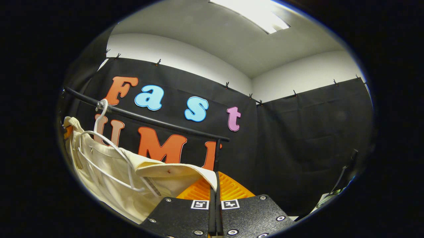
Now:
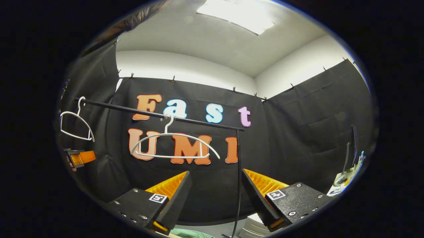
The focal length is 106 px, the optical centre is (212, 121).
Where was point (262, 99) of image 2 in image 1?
[257, 102]
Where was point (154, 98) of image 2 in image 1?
[130, 81]
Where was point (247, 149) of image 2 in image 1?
[229, 157]
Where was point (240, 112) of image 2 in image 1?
[229, 113]
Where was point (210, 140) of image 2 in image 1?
[184, 142]
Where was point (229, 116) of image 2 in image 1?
[214, 115]
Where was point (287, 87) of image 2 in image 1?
[287, 93]
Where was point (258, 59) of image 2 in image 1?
[261, 59]
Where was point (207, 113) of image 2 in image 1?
[187, 108]
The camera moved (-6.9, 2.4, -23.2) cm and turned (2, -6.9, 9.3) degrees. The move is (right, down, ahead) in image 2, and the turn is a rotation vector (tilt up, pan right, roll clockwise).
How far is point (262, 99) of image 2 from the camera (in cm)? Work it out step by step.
Match in image 1: (257, 102)
Lens distortion: too large to triangulate
Depth by eye ≈ 158.4 cm
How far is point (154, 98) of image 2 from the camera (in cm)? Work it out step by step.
Match in image 1: (130, 81)
Lens distortion: too large to triangulate
Depth by eye ≈ 97.2 cm
